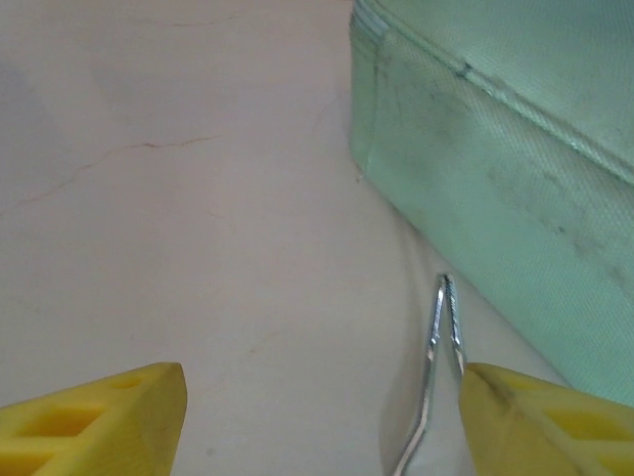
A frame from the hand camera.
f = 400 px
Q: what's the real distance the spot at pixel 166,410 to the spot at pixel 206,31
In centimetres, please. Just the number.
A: 35.6
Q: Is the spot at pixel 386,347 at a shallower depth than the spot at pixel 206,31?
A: yes
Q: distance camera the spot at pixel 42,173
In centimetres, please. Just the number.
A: 25.1
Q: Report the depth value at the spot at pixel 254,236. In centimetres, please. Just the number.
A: 21.0
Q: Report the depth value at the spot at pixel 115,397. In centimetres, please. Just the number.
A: 7.4
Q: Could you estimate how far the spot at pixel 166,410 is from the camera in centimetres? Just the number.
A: 8.4
